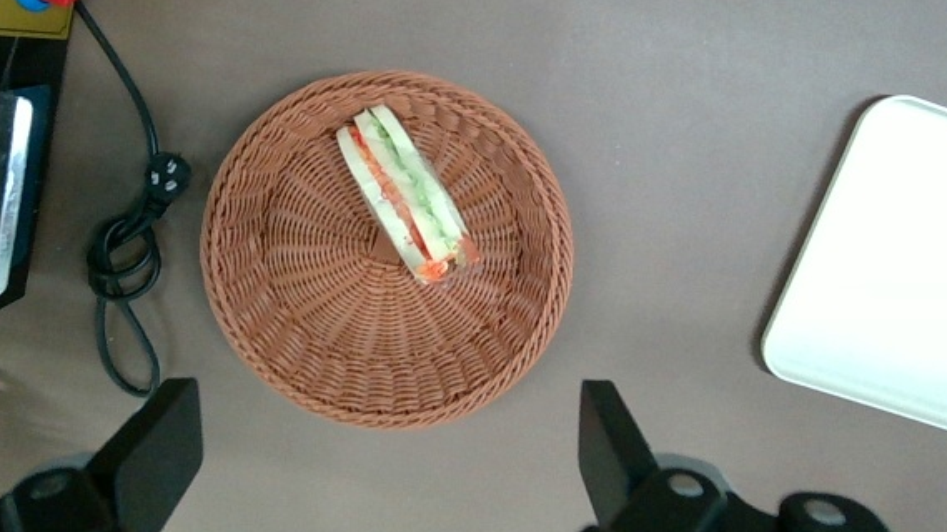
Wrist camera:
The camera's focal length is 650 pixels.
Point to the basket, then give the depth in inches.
[275, 323], 21.9 inches
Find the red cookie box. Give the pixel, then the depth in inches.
No red cookie box in view, so I can't say.
